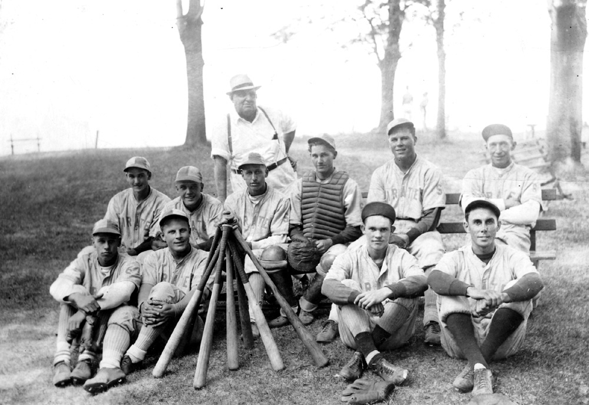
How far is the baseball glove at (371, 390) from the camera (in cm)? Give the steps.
Endpoints: (342, 391), (392, 391)
Real size: about 30.1 cm
Size in the image = 392 - 342 = 50 px
Focal length: about 520 px
Depth = focal length * real size / size in the image = 520 * 30.1 / 50 = 313.0 cm
